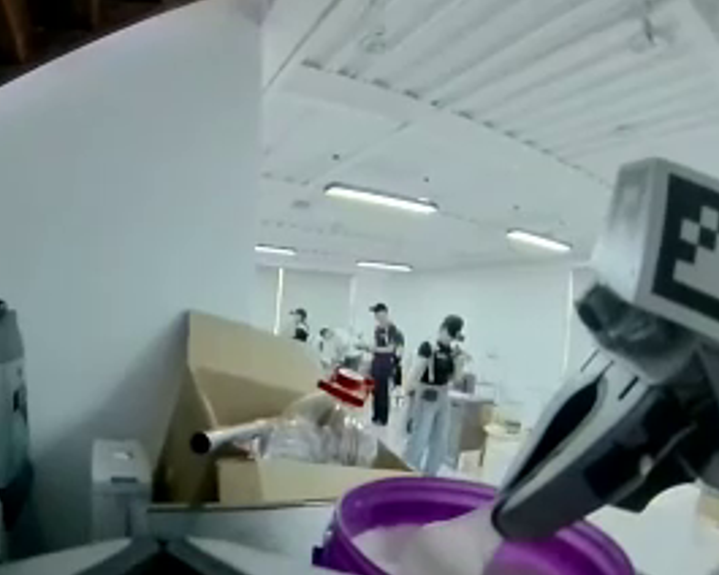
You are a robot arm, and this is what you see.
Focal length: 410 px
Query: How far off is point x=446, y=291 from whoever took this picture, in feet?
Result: It's about 21.4 feet away.
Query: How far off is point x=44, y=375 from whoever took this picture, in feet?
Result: Roughly 3.4 feet.
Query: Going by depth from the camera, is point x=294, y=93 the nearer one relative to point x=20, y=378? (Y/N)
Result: N
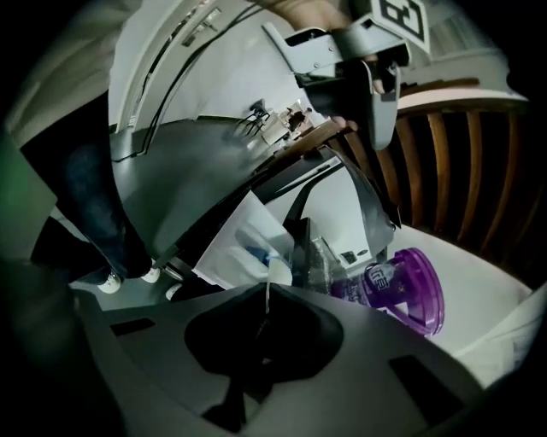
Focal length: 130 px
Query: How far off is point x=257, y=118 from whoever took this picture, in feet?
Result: It's about 9.1 feet away.
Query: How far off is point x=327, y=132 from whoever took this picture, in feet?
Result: Roughly 3.7 feet.
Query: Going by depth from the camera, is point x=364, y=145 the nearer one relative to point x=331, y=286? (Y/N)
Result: N
